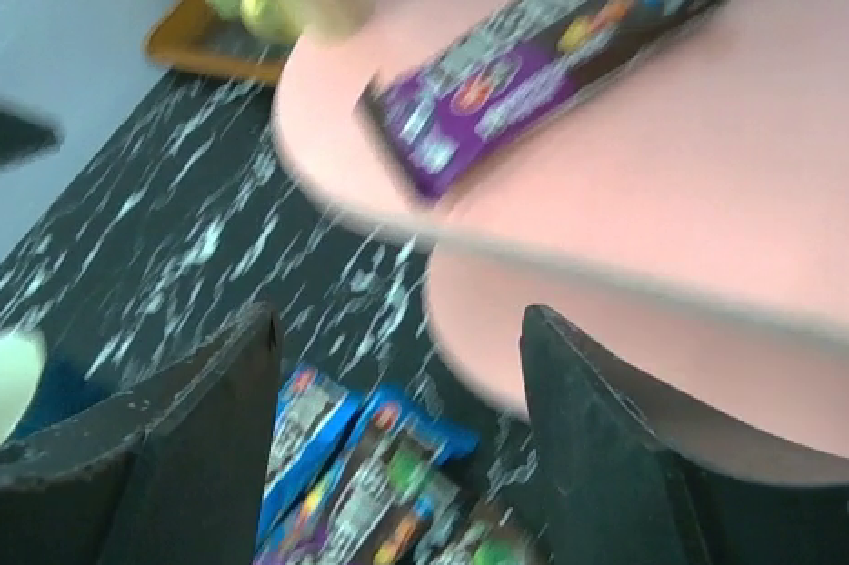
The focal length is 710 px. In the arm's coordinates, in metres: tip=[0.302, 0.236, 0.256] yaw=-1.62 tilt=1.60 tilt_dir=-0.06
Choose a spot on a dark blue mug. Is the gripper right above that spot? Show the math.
Dark blue mug: at (8, 389)
Spot straight below the gripper: (464, 409)
Offset right in the picture ≈ -0.287 m
Offset up in the picture ≈ 0.109 m
Picture right, in the arm's axes = (cos(yaw), sin(yaw)) = (cos(-1.62), sin(-1.62)) = (-0.049, -0.999)
Picture up, in the arm's axes = (-sin(yaw), cos(yaw)) = (0.999, -0.049)
Move = offset right × picture right + offset up × picture up = -0.287 × (-0.049, -0.999) + 0.109 × (0.999, -0.049) = (0.123, 0.281) m
Goal = tip + move = (0.302, 0.236) + (0.123, 0.281) = (0.425, 0.517) m
Length of the move = √(0.123² + 0.281²) = 0.307 m
Lined up (within 0.02 m)? 0.307 ≥ 0.02, so no
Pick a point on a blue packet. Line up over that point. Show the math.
Blue packet: at (315, 407)
Spot straight below the gripper: (464, 409)
Offset right in the picture ≈ -0.144 m
Offset up in the picture ≈ 0.112 m
Picture right, in the arm's axes = (cos(yaw), sin(yaw)) = (cos(-1.62), sin(-1.62)) = (-0.049, -0.999)
Picture up, in the arm's axes = (-sin(yaw), cos(yaw)) = (0.999, -0.049)
Move = offset right × picture right + offset up × picture up = -0.144 × (-0.049, -0.999) + 0.112 × (0.999, -0.049) = (0.119, 0.138) m
Goal = tip + move = (0.302, 0.236) + (0.119, 0.138) = (0.421, 0.374) m
Length of the move = √(0.119² + 0.138²) = 0.182 m
Already lined up (within 0.02 m)? 0.182 ≥ 0.02, so no
